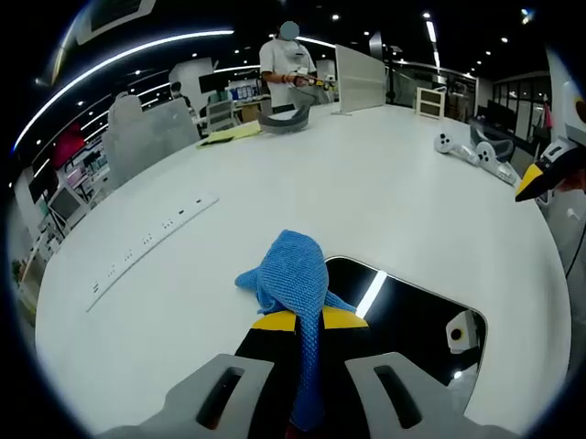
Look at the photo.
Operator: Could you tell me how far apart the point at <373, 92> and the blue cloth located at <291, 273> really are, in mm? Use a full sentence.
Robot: The point at <373, 92> and the blue cloth located at <291, 273> sit about 1284 millimetres from each other.
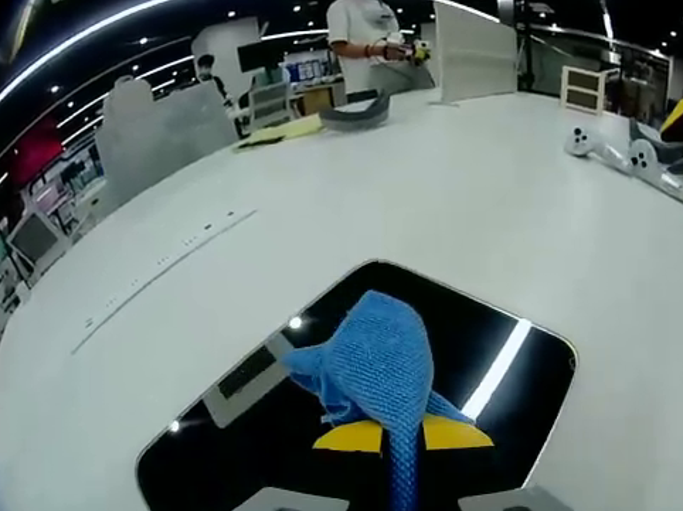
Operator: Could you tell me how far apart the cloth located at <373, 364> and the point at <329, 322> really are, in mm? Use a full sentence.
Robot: The cloth located at <373, 364> and the point at <329, 322> sit about 75 millimetres from each other.
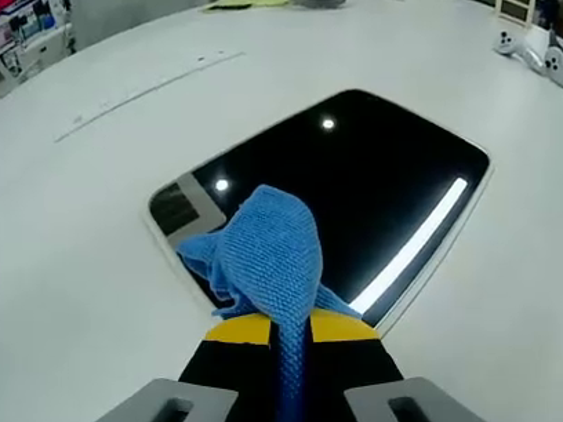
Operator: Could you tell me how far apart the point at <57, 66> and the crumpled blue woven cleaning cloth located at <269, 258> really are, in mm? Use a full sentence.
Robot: The point at <57, 66> and the crumpled blue woven cleaning cloth located at <269, 258> sit about 877 millimetres from each other.
